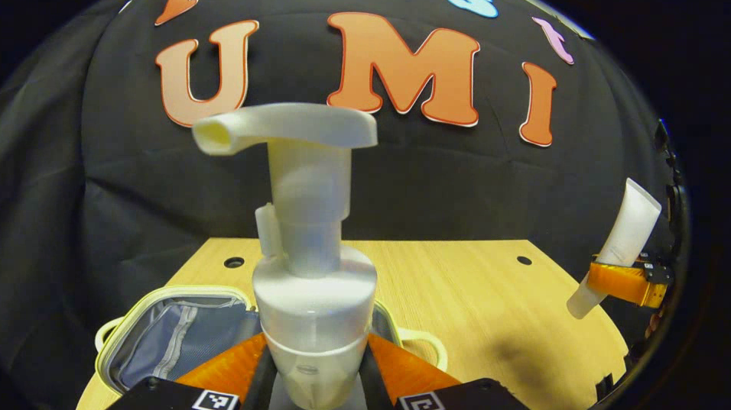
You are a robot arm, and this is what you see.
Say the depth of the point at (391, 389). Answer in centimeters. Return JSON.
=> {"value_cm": 7.2}
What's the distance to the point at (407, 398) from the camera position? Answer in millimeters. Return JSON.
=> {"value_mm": 60}
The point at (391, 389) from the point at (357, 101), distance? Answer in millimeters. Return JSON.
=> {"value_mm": 575}
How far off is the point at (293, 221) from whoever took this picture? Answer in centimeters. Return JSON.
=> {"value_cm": 7.2}
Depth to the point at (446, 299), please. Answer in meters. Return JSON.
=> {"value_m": 0.512}
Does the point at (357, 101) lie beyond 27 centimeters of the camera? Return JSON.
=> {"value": true}
